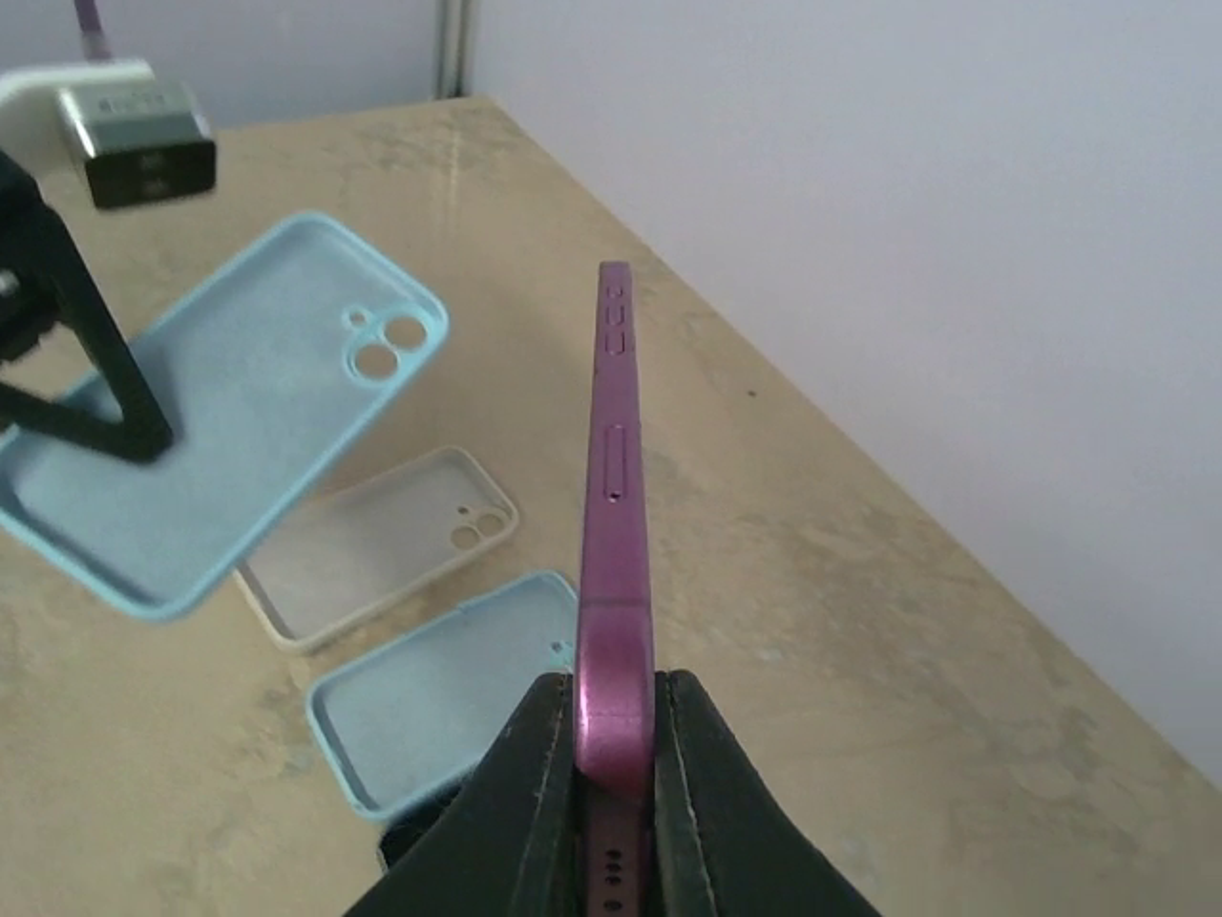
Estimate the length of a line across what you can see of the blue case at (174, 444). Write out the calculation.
Real size ≈ 15.0 cm
Opposite edges: (58, 564), (369, 246)
Size in pixels = √((369 - 58)² + (564 - 246)²) = 445 px
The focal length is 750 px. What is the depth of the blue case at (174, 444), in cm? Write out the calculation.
Depth = focal length × real size / size in pixels = 750 × 15.0 / 445 = 25.3 cm
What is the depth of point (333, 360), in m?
0.274
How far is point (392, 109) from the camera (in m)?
0.731
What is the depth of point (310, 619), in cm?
38.9
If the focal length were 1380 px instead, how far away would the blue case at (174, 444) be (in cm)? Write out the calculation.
Depth = focal length × real size / size in pixels = 1380 × 15.0 / 445 = 46.5 cm
